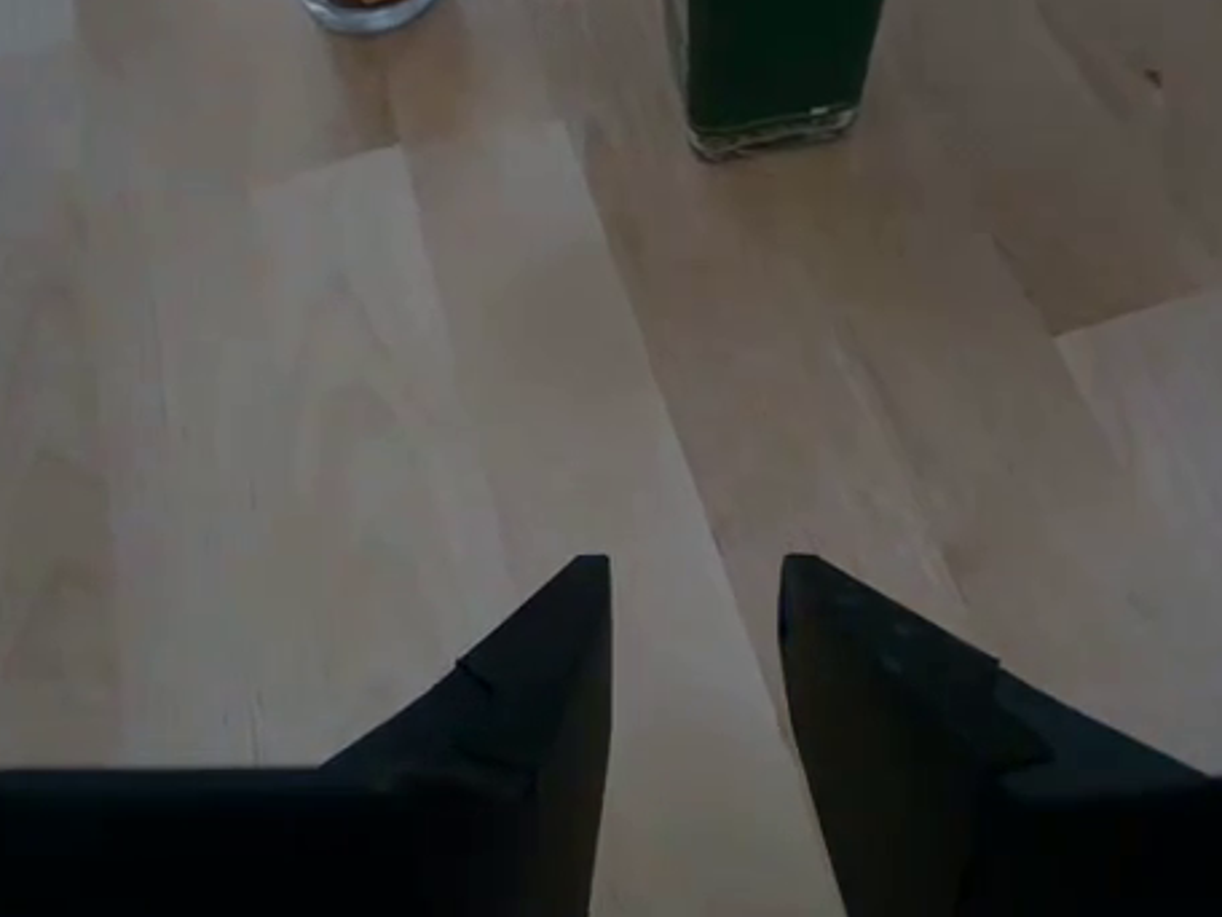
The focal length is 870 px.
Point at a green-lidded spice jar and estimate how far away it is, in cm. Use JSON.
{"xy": [770, 12], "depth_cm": 18.7}
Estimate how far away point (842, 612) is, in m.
0.086
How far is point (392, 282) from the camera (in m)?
0.214
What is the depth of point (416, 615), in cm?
18.1
